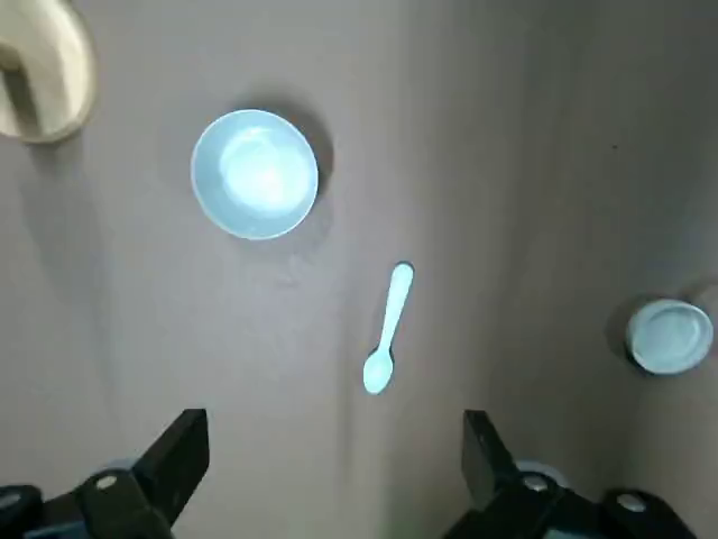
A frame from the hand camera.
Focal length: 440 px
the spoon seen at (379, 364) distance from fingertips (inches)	14.3
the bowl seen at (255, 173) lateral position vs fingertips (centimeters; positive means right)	-10.6
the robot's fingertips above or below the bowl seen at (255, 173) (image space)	below
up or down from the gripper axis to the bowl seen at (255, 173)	up
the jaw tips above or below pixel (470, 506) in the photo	above
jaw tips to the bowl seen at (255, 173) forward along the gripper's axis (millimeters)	308
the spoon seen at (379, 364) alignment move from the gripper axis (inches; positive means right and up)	1.0, -3.9
